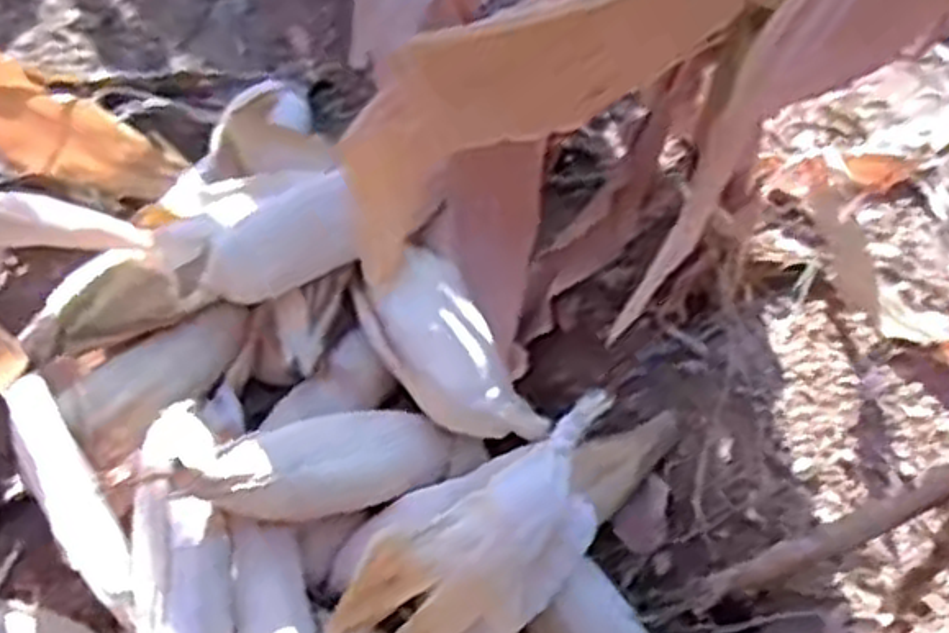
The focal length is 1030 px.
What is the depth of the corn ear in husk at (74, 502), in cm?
74.8
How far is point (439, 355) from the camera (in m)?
0.79
